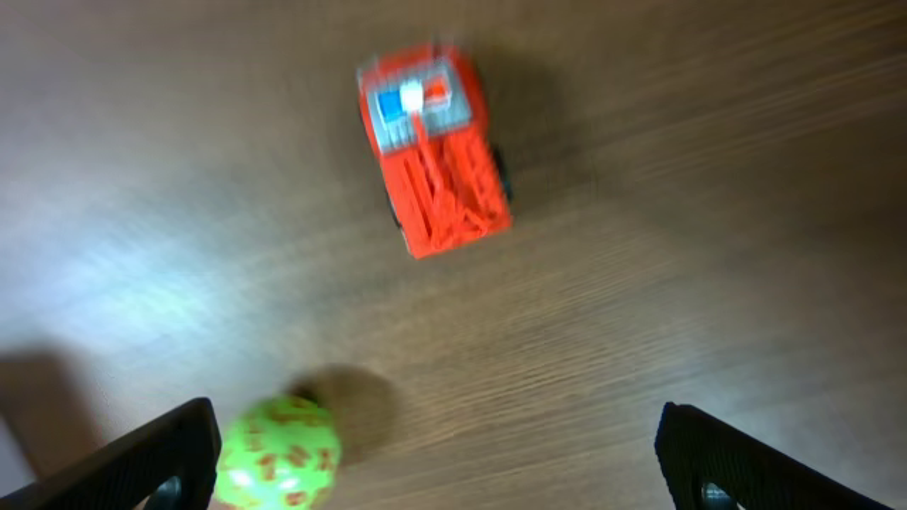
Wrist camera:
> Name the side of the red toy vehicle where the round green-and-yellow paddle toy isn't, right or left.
right
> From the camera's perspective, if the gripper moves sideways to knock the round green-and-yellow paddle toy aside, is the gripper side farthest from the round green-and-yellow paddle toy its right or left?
right
